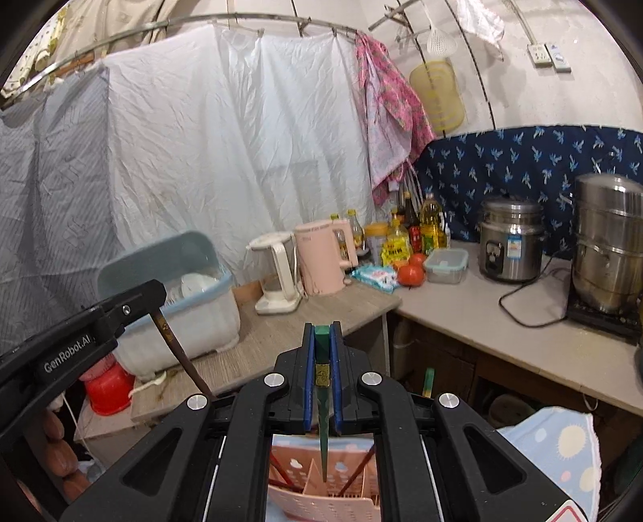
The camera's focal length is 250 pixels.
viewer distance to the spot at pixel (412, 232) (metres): 0.987
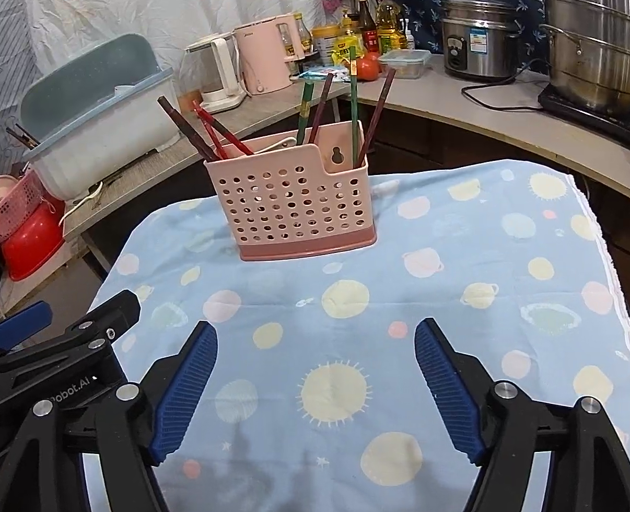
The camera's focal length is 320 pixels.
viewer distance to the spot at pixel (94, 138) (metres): 0.557
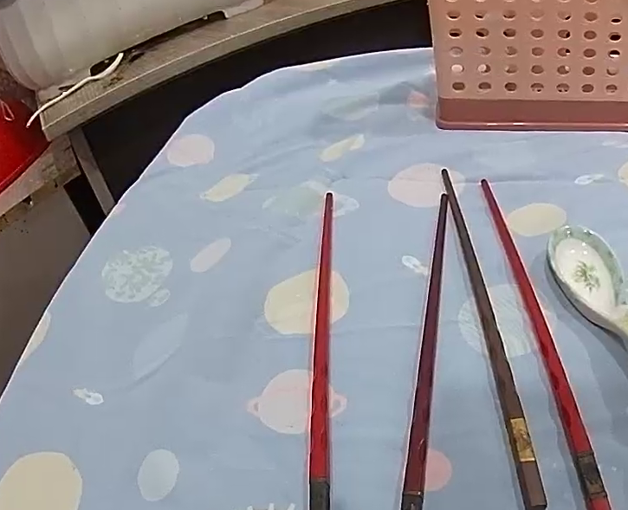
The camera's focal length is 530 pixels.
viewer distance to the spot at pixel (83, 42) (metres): 0.609
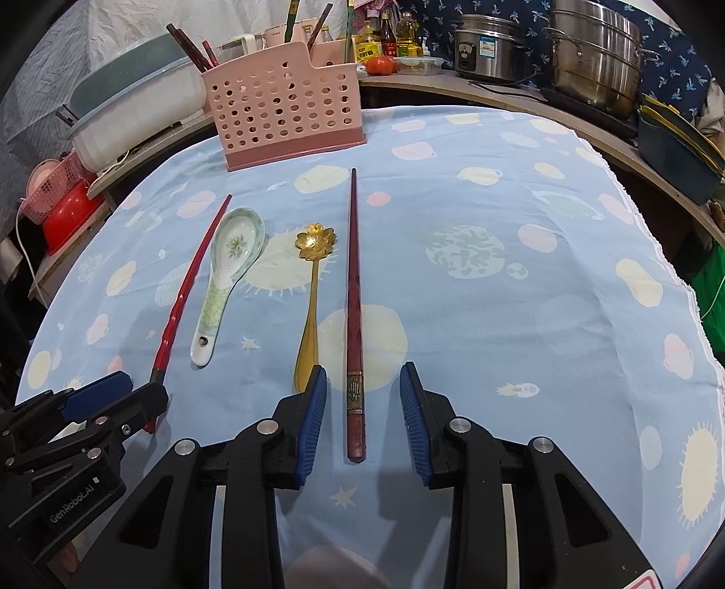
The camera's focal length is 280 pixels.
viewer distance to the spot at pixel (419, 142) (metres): 0.274
